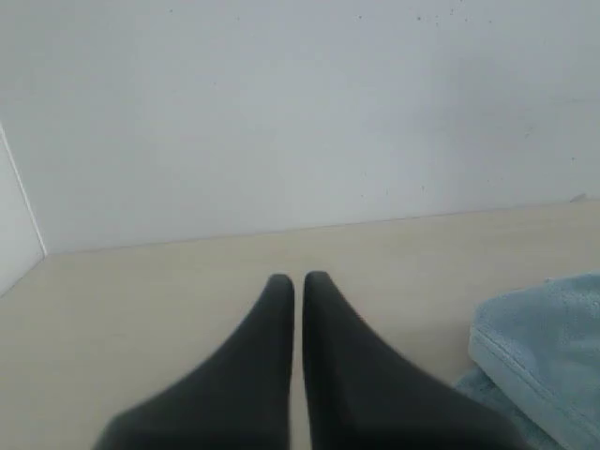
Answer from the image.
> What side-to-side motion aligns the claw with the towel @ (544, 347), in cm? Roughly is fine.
Right 20 cm
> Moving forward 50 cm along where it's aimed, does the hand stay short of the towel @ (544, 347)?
No
